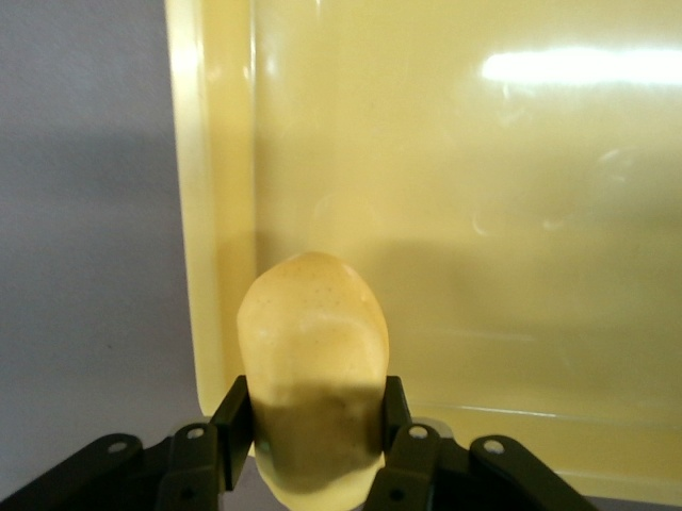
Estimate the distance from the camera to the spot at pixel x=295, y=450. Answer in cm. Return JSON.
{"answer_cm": 13.7}
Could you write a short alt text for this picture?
A black robot gripper holds a pale yellow, potato-like object over the edge of a shiny yellow tray on a grey surface.
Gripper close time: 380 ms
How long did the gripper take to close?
The gripper took 380 ms to close.
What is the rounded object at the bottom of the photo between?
Two black gripper fingers
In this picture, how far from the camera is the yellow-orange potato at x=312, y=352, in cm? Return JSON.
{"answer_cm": 13.2}
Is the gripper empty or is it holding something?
It is holding something between its fingers.
